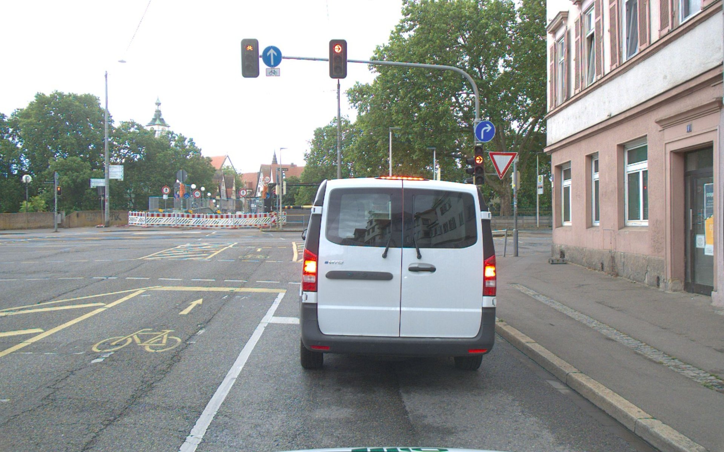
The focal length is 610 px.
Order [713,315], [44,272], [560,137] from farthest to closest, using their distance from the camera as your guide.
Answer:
[560,137] → [44,272] → [713,315]

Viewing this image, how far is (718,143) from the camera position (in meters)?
9.96

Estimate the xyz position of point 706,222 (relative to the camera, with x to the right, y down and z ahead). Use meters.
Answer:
(6.09, 0.01, 10.97)

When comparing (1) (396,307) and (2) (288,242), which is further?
(2) (288,242)

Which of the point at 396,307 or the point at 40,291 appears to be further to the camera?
the point at 40,291

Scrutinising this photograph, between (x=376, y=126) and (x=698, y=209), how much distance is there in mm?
35637

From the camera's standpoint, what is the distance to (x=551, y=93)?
19.5 m

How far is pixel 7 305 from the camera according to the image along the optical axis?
960 centimetres

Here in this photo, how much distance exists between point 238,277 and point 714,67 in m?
10.1

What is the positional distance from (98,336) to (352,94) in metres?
39.3

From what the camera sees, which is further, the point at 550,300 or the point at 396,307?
the point at 550,300

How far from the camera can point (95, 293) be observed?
1092 centimetres

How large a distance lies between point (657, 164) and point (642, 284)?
234 centimetres

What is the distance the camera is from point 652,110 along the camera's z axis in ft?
40.1

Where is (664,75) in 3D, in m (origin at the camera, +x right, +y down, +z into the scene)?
(5.73, -2.71, 11.76)

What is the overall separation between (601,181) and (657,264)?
11.6 feet

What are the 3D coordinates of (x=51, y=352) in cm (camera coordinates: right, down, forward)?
(-352, 138, 677)

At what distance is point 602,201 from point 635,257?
2.35 metres

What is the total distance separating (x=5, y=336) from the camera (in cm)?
752

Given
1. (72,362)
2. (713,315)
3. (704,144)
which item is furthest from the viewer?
(704,144)

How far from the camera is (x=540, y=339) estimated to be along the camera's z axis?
24.1ft

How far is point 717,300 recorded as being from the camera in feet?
32.6

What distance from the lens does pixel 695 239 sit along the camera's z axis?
1112cm
